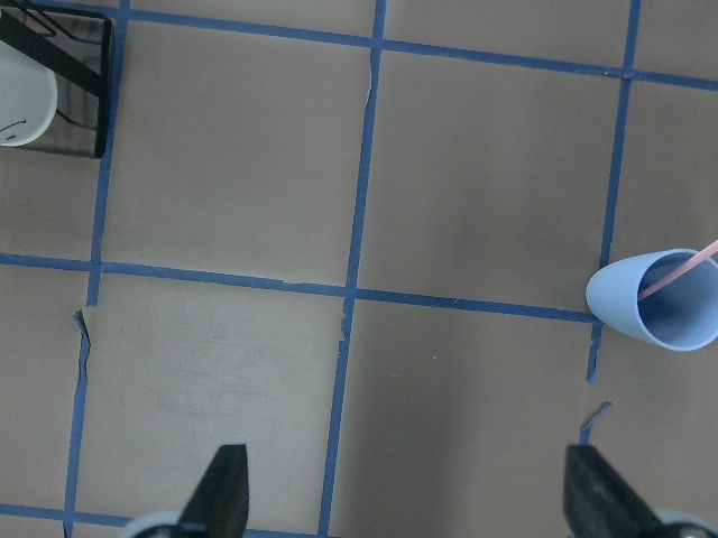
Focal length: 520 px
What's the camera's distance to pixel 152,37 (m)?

The camera is 0.488 m from pixel 152,37.

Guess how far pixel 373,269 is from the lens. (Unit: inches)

19.6 in from the camera.

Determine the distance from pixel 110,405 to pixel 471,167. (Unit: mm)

Roughly 411 mm in a straight line.

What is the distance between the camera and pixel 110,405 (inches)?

Its depth is about 19.3 in.

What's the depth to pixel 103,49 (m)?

Close to 0.480 m.

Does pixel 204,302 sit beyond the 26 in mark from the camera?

No

